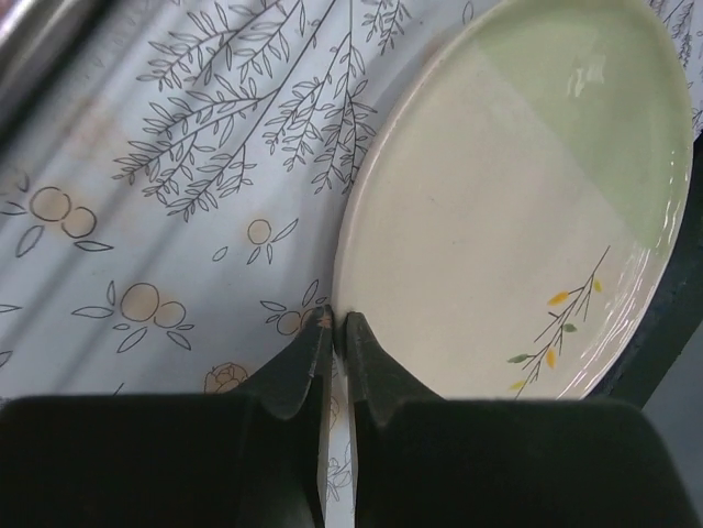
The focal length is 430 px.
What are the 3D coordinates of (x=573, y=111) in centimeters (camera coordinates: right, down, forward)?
(9.8, -6.6, 18.2)

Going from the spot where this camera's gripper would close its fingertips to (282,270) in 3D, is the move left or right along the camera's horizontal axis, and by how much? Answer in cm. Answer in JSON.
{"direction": "left", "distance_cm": 2.0}

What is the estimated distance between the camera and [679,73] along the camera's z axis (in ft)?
0.654

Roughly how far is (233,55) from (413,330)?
0.116 meters

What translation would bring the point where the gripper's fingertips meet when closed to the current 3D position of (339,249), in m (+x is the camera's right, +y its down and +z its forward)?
(0.000, -0.025, 0.006)

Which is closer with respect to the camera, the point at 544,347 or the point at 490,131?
the point at 490,131

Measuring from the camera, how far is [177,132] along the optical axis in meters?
0.123

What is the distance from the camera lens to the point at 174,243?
0.132 meters

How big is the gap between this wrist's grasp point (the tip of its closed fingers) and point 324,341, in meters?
0.033

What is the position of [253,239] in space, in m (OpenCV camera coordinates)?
(-0.030, -0.010, 0.143)

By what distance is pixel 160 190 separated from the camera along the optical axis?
0.126 meters

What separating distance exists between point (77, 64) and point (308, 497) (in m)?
0.116

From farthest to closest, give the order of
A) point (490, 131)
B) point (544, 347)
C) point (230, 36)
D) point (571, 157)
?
1. point (544, 347)
2. point (571, 157)
3. point (490, 131)
4. point (230, 36)

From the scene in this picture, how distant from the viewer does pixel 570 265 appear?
0.205m

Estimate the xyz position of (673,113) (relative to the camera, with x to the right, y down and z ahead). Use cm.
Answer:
(16.1, -7.5, 20.7)

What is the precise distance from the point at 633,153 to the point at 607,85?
39 mm

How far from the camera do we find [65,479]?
0.030m

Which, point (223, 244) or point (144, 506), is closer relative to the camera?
point (144, 506)

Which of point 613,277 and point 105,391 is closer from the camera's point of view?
point 105,391

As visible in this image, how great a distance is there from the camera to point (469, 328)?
0.186 m

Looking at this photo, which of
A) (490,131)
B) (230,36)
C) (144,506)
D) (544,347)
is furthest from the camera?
(544,347)

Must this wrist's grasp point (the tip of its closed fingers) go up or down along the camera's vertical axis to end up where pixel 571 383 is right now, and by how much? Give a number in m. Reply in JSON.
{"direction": "down", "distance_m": 0.045}

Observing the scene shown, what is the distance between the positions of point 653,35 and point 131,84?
210 millimetres

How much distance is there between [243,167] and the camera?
0.135 metres

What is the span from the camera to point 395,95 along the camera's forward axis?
0.150 m

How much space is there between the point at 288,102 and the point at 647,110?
177 millimetres

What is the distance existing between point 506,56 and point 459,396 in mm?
143
